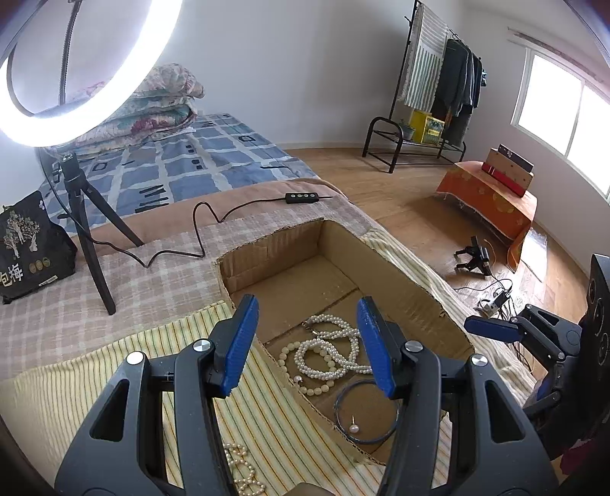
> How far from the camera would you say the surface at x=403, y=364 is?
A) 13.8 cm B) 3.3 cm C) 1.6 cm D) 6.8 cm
D
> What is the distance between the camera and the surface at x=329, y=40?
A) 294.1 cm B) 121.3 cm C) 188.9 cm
B
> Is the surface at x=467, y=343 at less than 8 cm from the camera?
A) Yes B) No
B
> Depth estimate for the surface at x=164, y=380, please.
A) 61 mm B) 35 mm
A
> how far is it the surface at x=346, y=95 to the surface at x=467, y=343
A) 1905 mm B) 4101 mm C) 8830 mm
A
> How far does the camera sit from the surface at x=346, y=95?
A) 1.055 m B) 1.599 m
B
